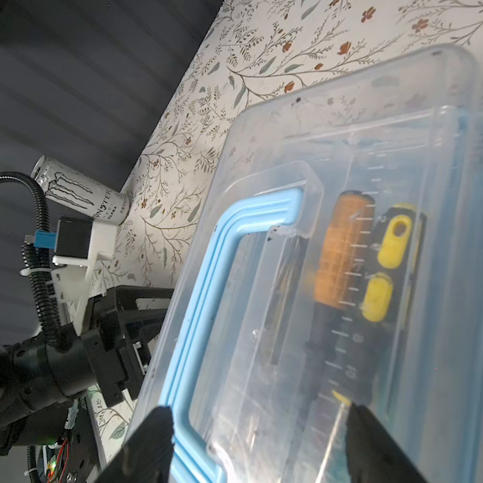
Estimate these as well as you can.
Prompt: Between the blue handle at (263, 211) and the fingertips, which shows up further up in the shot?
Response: The blue handle at (263, 211) is further up in the shot.

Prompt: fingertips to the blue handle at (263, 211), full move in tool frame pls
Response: That's 0.1 inches right, 0.9 inches up and 3.8 inches forward.

